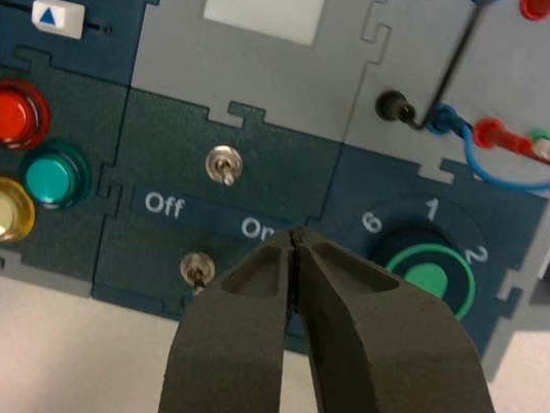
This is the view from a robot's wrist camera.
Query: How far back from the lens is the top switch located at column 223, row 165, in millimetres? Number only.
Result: 203
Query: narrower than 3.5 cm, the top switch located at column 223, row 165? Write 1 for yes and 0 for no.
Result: 1
